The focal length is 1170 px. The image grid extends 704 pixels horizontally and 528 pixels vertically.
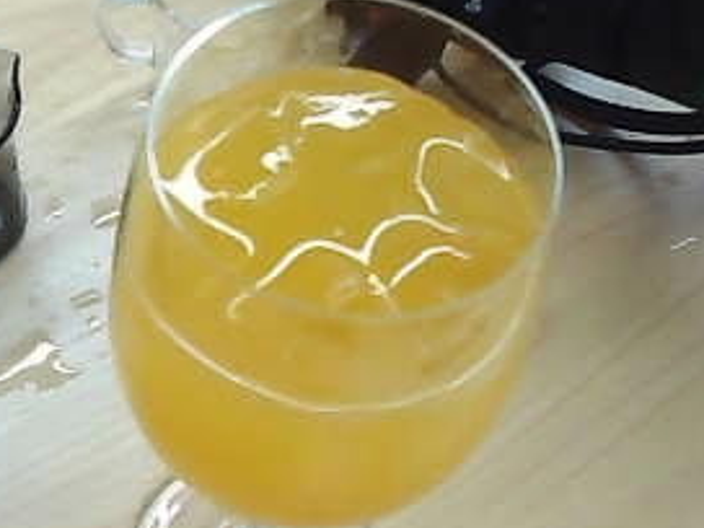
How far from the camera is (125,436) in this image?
363 mm

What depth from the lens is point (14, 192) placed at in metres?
0.376

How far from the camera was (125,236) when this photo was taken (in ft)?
0.623

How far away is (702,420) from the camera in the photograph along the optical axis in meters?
0.397

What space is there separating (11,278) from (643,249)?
22.1 cm

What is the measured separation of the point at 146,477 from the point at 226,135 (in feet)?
0.640

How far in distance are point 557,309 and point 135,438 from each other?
0.151 m

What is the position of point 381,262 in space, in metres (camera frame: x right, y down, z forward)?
(0.004, 0.000, 0.179)

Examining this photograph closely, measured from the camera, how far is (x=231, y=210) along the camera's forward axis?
180 mm

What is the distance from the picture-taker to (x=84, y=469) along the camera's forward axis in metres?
0.354

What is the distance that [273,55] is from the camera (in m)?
0.195

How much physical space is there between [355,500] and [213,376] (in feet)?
0.127

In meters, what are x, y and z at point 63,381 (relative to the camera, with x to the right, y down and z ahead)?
(-0.093, 0.038, 0.370)

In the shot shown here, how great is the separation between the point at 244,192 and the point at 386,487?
0.057 metres

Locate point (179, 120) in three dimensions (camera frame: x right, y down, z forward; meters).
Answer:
(-0.027, -0.023, 0.185)

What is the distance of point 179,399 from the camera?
19.1cm

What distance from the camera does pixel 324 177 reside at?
18.6 cm
